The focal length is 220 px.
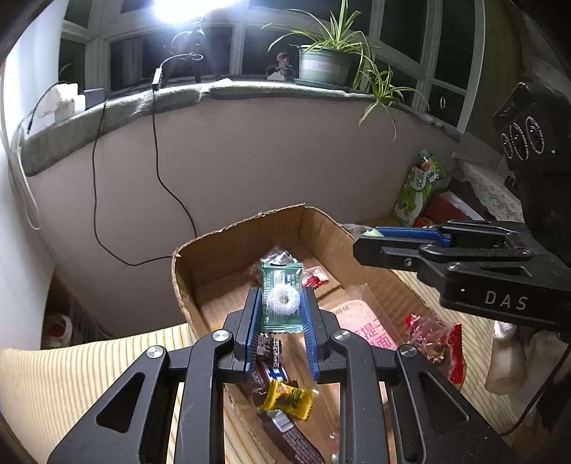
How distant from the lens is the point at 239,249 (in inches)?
9.51

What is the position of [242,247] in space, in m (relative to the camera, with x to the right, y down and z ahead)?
(-0.044, 0.012, 0.243)

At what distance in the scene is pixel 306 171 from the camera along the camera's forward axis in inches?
20.77

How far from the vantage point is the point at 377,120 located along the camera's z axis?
1.664ft

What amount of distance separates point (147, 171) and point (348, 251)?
1.239ft

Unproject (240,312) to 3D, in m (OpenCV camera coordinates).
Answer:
(-0.019, 0.036, 0.098)

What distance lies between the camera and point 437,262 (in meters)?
0.081

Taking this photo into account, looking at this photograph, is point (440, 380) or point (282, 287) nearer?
point (440, 380)

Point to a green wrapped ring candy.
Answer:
(282, 300)

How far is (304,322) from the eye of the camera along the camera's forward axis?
101mm

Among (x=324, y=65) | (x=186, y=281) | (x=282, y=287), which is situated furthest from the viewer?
(x=324, y=65)

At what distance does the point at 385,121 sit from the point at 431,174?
281 millimetres

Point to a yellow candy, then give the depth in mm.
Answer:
(287, 398), 139 mm

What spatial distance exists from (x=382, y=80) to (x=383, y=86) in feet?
0.054

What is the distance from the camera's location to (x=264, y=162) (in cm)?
46.4

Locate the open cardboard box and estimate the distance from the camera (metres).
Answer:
(228, 257), 0.239 metres

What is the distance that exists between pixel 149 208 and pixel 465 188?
126.8 centimetres

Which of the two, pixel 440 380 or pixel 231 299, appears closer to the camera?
pixel 440 380

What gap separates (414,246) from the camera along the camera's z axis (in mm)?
106

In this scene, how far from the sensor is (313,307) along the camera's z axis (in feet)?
0.331
